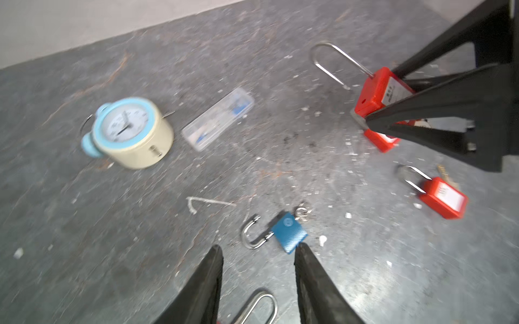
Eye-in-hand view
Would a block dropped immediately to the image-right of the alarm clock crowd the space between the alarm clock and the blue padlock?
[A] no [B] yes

B

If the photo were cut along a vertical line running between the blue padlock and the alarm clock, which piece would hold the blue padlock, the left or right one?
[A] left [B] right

B

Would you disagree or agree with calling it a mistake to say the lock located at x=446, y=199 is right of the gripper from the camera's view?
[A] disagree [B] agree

A

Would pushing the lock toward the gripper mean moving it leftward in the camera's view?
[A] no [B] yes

B

